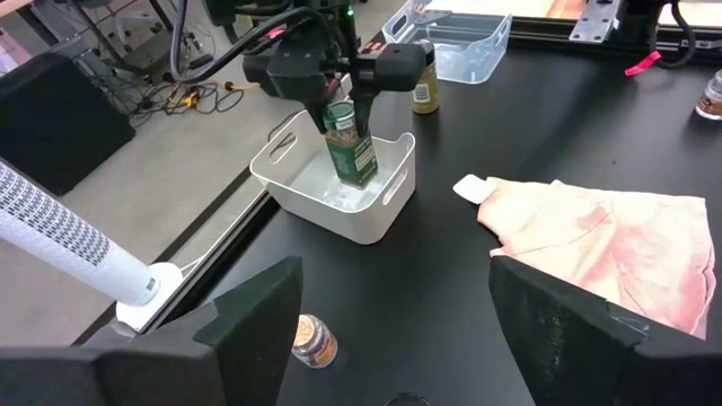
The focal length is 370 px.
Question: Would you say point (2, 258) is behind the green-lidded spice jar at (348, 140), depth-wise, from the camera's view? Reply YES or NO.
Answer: YES

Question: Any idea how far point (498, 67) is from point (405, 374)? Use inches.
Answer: About 20.6 in, straight-line.

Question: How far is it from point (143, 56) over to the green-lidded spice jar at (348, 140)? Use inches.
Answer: Approximately 130.2 in.

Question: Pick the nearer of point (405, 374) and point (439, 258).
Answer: Point (405, 374), I think.

